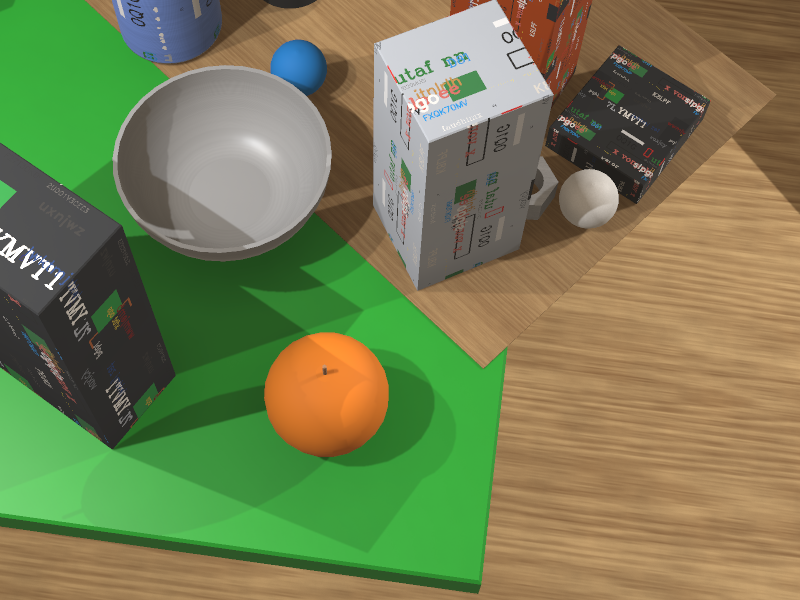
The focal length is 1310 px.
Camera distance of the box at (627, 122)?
90.4 cm
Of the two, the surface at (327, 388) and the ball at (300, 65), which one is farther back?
The ball at (300, 65)
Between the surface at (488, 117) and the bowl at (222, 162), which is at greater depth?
The bowl at (222, 162)
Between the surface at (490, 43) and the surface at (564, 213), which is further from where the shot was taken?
The surface at (564, 213)
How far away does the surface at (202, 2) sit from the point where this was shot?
90.3 cm
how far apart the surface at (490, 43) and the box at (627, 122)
20.1 cm
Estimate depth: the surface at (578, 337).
170.3 cm
